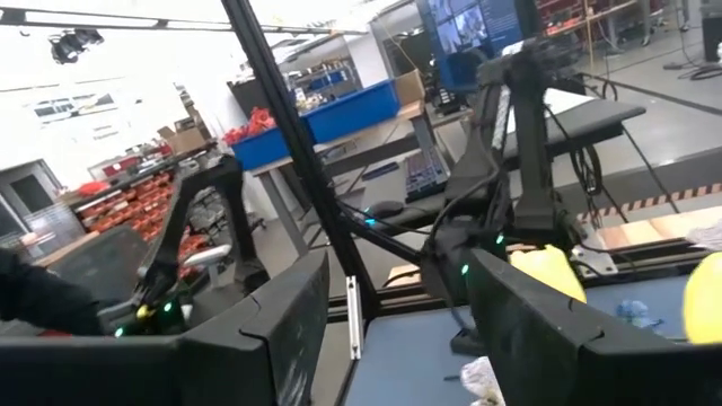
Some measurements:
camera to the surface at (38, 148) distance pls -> About 345.0 centimetres
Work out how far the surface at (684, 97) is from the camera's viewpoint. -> About 314.9 centimetres
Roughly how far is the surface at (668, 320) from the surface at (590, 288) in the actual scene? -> About 11.9 centimetres
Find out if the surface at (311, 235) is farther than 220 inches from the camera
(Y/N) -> N
